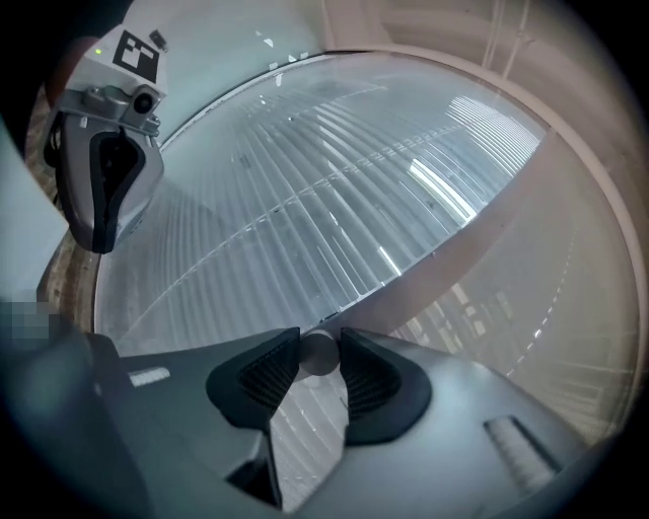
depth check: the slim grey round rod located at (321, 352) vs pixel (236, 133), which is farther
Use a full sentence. Between the slim grey round rod located at (321, 352) and pixel (236, 133), the object deeper in the scene is pixel (236, 133).
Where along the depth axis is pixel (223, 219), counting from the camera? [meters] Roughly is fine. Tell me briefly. The camera's distance to pixel (223, 219) comes out to 0.22 metres.
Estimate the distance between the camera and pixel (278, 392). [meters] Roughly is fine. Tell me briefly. Pixel (278, 392) has a depth from the camera of 0.07 metres.
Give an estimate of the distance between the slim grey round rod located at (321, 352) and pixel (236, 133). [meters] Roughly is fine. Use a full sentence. The estimated distance from pixel (236, 133) to the slim grey round rod located at (321, 352) is 0.53 metres.
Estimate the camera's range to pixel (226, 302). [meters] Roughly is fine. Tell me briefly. Along the camera's viewing axis, pixel (226, 302) is 0.17 metres out.
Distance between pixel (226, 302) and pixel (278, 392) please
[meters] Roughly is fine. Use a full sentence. Taking depth into account, pixel (226, 302) and pixel (278, 392) are 0.13 metres apart.
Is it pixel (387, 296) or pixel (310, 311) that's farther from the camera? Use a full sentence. Comparing pixel (310, 311) and pixel (387, 296), the more distant object is pixel (310, 311).
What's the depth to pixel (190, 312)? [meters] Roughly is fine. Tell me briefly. Pixel (190, 312) lies at roughly 0.17 metres from the camera.
